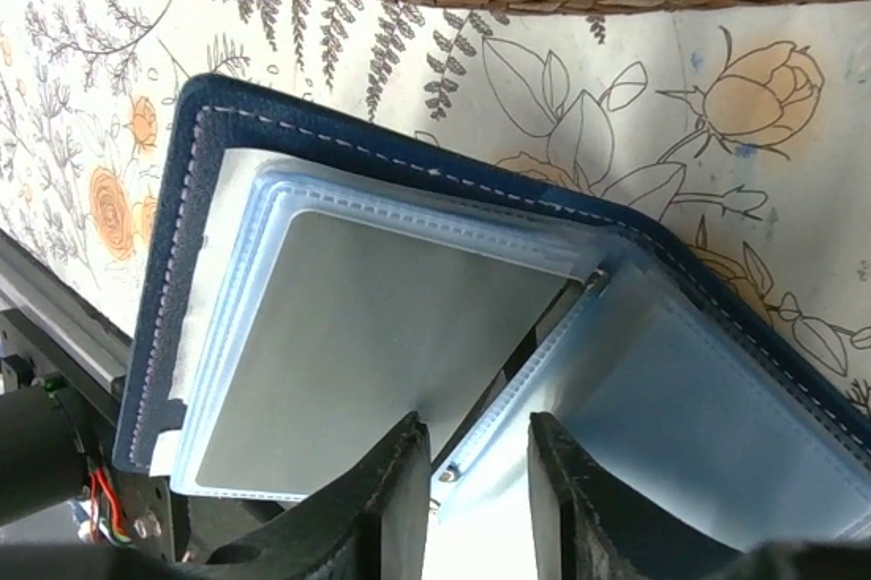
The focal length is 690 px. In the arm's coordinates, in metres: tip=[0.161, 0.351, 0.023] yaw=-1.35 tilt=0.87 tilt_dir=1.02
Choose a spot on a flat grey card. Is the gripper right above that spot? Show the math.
Flat grey card: pixel (358, 337)
Going straight down, the gripper lands at: (486, 424)
Error right in the image ≈ -0.005 m
Error up in the image ≈ 0.026 m
Image right, in the arm's axes = (cos(yaw), sin(yaw)) = (cos(-1.35), sin(-1.35)) = (0.219, -0.976)
Image up, in the arm's axes = (-sin(yaw), cos(yaw)) = (0.976, 0.219)
Move = error right × image right + error up × image up = -0.005 × (0.219, -0.976) + 0.026 × (0.976, 0.219) = (0.024, 0.011) m
New position = tip + move = (0.161, 0.351) + (0.024, 0.011) = (0.185, 0.362) m
Distance to move = √(0.024² + 0.011²) = 0.026 m
Lined up (within 0.02 m)? 0.026 ≥ 0.02, so no
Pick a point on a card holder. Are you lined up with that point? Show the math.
Card holder: pixel (739, 416)
Going straight down, the gripper lands at: (486, 424)
Error right in the image ≈ 0.052 m
Error up in the image ≈ 0.014 m
Image right, in the arm's axes = (cos(yaw), sin(yaw)) = (cos(-1.35), sin(-1.35)) = (0.219, -0.976)
Image up, in the arm's axes = (-sin(yaw), cos(yaw)) = (0.976, 0.219)
Move = error right × image right + error up × image up = 0.052 × (0.219, -0.976) + 0.014 × (0.976, 0.219) = (0.025, -0.048) m
New position = tip + move = (0.161, 0.351) + (0.025, -0.048) = (0.186, 0.303) m
Distance to move = √(0.025² + (-0.048)²) = 0.054 m
Lined up (within 0.02 m)? 0.054 ≥ 0.02, so no
